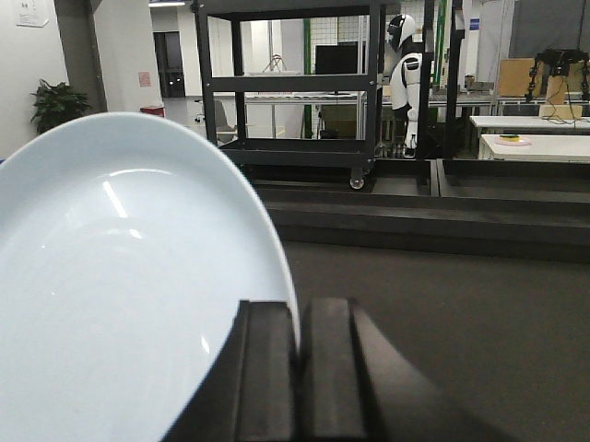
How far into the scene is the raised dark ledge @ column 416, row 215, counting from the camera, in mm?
990 millimetres.

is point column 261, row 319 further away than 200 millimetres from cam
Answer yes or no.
No.

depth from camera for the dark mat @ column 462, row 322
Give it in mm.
740 millimetres.

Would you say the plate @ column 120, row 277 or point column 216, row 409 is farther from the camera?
The plate @ column 120, row 277.

